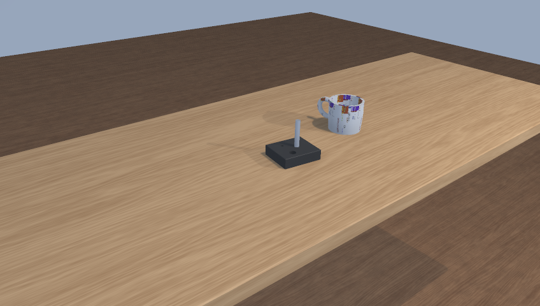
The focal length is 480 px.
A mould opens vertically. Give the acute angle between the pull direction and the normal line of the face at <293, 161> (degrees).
90°

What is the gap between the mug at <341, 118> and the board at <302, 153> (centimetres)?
9.5cm

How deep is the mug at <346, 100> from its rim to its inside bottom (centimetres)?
5.9cm

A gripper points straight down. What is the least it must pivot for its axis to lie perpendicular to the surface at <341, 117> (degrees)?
88°

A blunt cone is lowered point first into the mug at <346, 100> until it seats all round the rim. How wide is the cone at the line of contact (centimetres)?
6.1cm

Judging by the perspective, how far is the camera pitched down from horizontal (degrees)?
27°

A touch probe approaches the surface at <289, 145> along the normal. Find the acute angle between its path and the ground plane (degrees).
90°

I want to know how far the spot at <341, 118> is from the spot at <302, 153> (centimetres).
15.0cm

